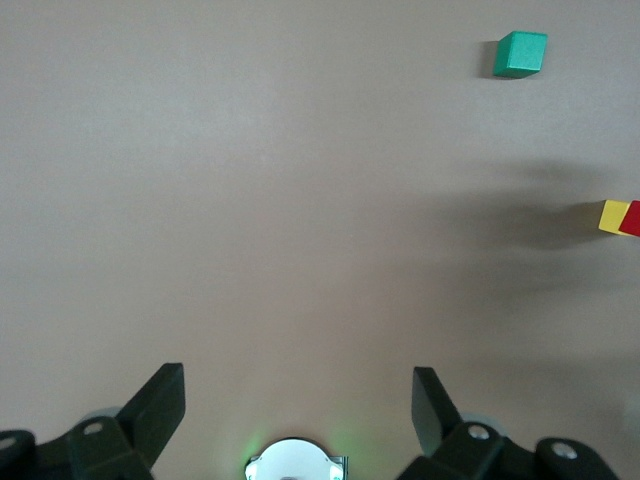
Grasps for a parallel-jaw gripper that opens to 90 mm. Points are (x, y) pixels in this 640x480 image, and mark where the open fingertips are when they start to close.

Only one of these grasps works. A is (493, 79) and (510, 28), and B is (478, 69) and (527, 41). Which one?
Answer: A

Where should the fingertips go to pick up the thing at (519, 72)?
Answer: [[510, 86], [521, 26]]

